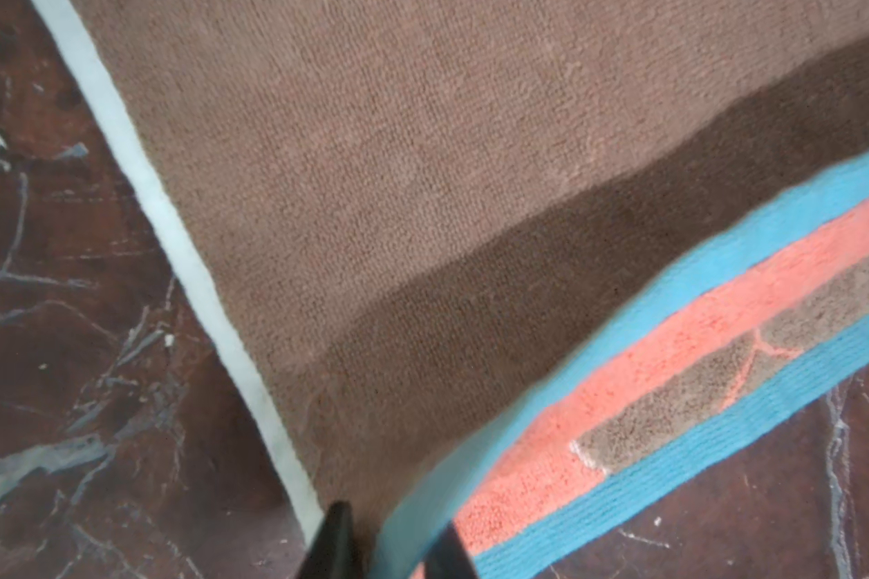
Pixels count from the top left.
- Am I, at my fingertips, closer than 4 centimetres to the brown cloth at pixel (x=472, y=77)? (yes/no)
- no
